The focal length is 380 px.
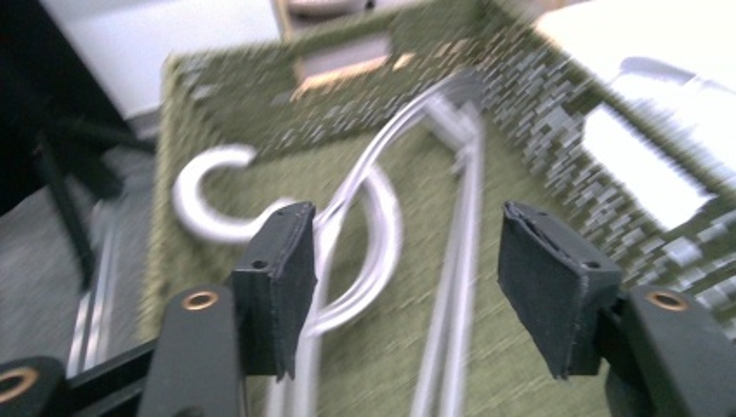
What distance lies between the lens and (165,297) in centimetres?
16.3

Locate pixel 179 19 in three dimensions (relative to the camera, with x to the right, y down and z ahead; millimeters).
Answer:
(-592, -590, 1169)

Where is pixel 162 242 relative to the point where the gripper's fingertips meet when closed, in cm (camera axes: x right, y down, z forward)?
(-10.6, 0.8, 6.1)

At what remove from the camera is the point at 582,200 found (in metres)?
0.261

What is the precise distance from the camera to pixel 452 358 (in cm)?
23.7

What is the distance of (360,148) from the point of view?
0.358 metres

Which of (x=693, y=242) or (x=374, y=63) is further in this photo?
(x=374, y=63)

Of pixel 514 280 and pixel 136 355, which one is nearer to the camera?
pixel 136 355

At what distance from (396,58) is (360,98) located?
0.047m

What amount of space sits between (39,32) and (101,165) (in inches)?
14.67

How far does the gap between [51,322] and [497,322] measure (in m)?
1.164

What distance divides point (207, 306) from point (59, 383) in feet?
0.073

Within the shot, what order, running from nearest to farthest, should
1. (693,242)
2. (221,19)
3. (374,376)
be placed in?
1. (693,242)
2. (374,376)
3. (221,19)

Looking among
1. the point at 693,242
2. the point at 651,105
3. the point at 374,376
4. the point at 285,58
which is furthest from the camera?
the point at 651,105

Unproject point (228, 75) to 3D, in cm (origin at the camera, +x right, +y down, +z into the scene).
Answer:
(-11.1, -10.5, 29.5)

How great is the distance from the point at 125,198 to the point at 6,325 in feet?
1.420

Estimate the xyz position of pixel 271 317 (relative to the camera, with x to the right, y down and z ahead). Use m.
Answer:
(-0.019, 0.021, 0.073)

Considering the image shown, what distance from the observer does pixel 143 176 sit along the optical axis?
1249 mm

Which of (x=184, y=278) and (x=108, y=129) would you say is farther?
(x=108, y=129)

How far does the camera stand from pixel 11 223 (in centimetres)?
116.7

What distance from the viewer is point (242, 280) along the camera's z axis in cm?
7.1

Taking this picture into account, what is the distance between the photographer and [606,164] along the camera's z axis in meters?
0.231

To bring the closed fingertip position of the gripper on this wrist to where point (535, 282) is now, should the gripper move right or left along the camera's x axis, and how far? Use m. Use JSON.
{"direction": "right", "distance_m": 0.028}

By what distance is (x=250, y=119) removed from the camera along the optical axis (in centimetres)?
32.6

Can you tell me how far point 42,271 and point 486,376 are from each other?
1286 mm

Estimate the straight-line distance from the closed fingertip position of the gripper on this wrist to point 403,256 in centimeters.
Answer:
17.5

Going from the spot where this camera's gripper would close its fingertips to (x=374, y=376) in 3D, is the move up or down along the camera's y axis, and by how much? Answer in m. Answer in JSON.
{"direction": "down", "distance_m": 0.099}
